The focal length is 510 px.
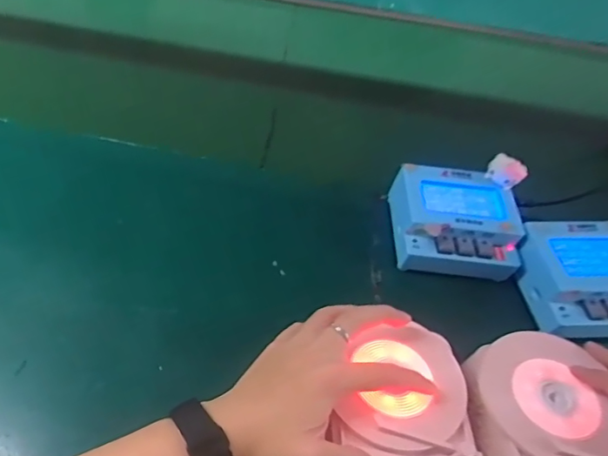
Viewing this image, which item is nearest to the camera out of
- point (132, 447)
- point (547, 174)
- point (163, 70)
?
point (132, 447)

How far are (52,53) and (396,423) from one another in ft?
2.44

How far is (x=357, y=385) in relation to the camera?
1.110 ft

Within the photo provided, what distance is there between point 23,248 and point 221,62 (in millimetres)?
414

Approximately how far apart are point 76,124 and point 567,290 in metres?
0.68

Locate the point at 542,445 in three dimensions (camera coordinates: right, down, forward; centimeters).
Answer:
(15.3, 14.6, 36.1)

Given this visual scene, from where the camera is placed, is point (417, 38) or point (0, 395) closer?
point (0, 395)

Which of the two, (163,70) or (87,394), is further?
(163,70)

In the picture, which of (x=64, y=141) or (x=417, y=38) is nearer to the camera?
(x=64, y=141)

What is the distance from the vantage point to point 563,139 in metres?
0.83

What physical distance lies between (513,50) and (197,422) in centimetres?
85.8

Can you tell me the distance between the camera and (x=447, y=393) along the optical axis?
0.37 m

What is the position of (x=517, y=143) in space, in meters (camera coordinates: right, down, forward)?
(0.315, -0.124, 0.878)

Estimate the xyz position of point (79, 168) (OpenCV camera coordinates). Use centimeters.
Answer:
(-22.8, -6.1, 49.3)

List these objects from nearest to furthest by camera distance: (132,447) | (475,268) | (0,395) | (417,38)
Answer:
(132,447) < (0,395) < (475,268) < (417,38)

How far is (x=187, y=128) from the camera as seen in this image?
0.73 metres

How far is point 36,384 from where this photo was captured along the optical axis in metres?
0.36

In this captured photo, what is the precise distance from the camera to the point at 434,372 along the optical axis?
38.0 cm

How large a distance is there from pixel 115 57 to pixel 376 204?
0.48 meters

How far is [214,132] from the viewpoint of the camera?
0.71 metres

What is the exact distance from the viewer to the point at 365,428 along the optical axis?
0.34 meters

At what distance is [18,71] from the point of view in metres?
0.76

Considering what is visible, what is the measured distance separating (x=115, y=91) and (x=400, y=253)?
51.9cm
